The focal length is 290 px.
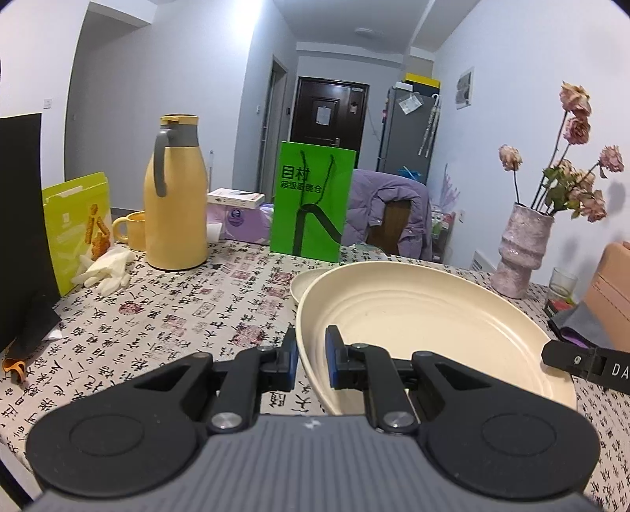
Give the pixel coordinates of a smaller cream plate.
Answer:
(305, 282)

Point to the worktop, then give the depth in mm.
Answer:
(177, 315), 441 mm

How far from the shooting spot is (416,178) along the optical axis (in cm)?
271.6

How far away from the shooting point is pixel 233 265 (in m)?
0.642

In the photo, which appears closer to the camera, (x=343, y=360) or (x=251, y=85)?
(x=343, y=360)

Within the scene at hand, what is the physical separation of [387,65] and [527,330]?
5.223 m

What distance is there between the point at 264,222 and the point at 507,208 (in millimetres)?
1315

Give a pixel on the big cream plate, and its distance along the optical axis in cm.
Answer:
(433,315), 22.3 cm

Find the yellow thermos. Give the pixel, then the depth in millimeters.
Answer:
(175,197), 519 millimeters

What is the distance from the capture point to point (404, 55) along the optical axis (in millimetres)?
3552

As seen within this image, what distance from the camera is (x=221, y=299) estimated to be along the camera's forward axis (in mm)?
510

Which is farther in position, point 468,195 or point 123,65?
point 123,65

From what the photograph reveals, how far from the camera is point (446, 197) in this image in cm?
234.0

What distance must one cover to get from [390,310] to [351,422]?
166 mm

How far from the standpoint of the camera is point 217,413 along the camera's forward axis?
0.061m

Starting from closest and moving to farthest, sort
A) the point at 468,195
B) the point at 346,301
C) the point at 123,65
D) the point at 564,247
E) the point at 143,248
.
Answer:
the point at 346,301, the point at 143,248, the point at 564,247, the point at 468,195, the point at 123,65

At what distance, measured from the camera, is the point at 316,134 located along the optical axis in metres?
4.771

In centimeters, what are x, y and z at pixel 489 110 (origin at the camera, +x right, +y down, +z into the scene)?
(120.0, -104.0, 155.0)

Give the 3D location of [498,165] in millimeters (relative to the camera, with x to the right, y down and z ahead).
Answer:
(1108, -580, 1446)

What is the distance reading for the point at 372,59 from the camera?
12.956 ft

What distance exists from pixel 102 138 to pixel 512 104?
4.249 metres
